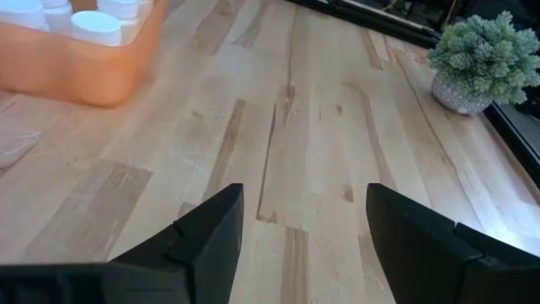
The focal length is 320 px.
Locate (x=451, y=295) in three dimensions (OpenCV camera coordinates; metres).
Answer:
(0.035, 0.028, 0.061)

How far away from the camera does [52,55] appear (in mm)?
260

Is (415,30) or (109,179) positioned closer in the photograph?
(109,179)

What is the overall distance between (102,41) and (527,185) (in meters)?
0.52

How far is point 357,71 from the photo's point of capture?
522 millimetres

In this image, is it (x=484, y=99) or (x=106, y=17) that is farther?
(x=484, y=99)

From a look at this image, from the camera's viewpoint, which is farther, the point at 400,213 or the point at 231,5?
the point at 231,5

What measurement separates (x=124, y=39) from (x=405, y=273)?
1.035 feet

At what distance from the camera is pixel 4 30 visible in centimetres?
24.5

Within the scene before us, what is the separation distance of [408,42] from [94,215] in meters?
0.72

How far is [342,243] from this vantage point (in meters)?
0.27

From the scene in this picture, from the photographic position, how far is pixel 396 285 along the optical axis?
8.5 cm

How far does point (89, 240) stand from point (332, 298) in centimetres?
17.2

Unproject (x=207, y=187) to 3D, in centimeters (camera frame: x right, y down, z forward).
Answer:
(-5.2, 3.0, 27.1)

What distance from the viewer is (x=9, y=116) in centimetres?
26.9

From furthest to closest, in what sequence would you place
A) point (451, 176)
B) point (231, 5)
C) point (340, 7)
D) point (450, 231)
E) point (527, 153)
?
point (340, 7), point (231, 5), point (527, 153), point (451, 176), point (450, 231)

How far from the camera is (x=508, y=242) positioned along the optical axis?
1.045 feet

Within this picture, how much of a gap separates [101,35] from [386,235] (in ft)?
0.86

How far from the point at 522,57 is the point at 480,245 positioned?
49.5 cm

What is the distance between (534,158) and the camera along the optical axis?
0.43m

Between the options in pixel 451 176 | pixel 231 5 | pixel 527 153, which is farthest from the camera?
pixel 231 5

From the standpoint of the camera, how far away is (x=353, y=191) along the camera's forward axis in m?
0.32

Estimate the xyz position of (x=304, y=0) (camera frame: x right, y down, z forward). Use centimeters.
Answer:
(7.6, -33.0, 68.8)
